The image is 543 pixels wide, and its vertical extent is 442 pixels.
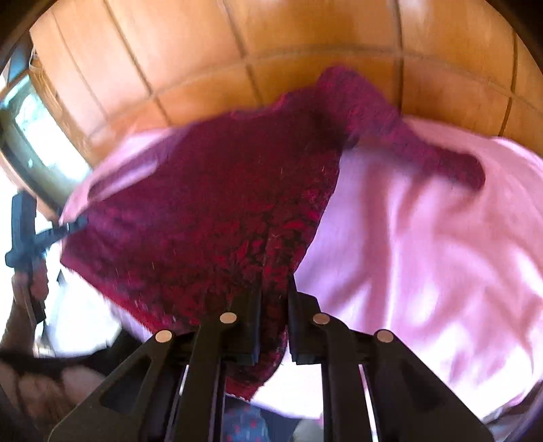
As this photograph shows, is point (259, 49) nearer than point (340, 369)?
No

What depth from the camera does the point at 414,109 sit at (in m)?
0.418

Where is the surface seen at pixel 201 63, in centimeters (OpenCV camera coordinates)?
(-21.1, -50.4, 47.0)

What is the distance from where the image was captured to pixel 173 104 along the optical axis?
0.635m

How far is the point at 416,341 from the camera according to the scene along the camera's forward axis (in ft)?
0.548

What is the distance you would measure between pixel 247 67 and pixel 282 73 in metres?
0.104

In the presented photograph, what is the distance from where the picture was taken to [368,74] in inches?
15.48

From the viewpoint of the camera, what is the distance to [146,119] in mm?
723

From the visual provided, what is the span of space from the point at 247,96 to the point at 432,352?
2.400ft

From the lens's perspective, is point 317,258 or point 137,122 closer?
point 317,258

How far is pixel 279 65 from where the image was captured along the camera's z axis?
0.448m

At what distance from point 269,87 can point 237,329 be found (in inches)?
24.87

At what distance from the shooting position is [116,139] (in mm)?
878

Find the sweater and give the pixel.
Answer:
[217,204]

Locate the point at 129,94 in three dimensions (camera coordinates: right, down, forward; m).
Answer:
(-0.589, -0.561, 0.599)

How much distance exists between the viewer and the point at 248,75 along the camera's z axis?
1.626 feet

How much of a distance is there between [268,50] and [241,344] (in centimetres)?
61.9

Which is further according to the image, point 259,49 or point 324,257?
point 259,49
